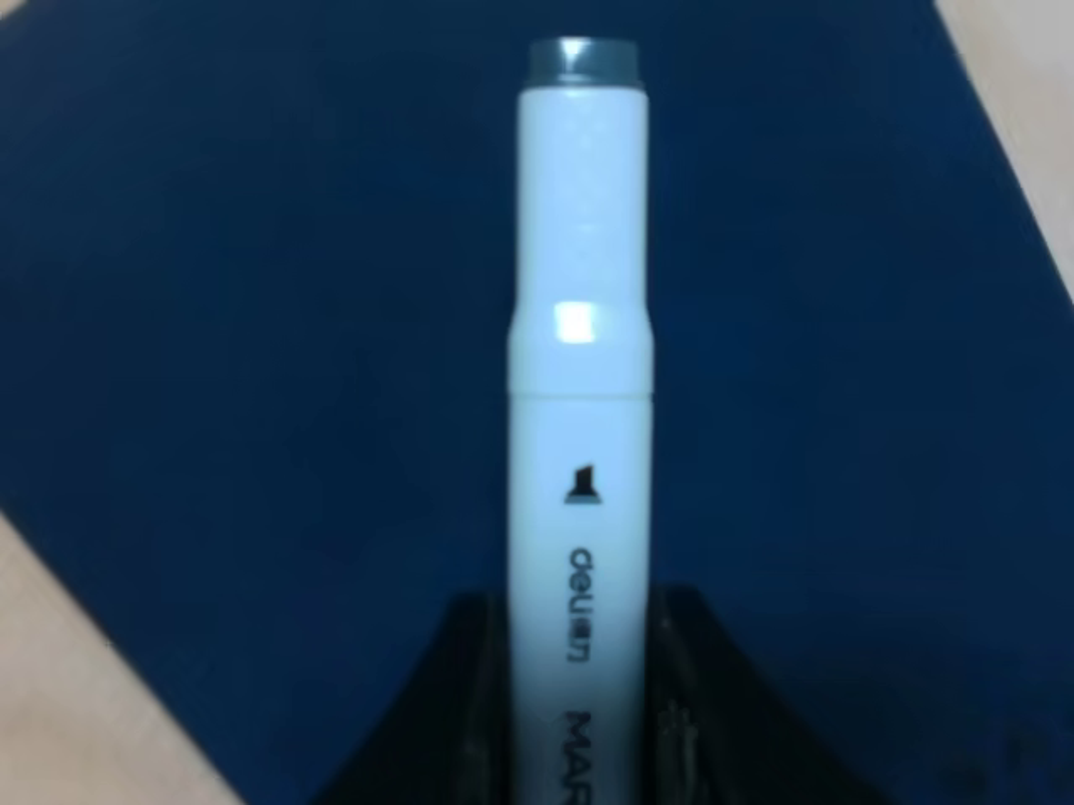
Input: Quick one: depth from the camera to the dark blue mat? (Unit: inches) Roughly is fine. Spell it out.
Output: Six inches.
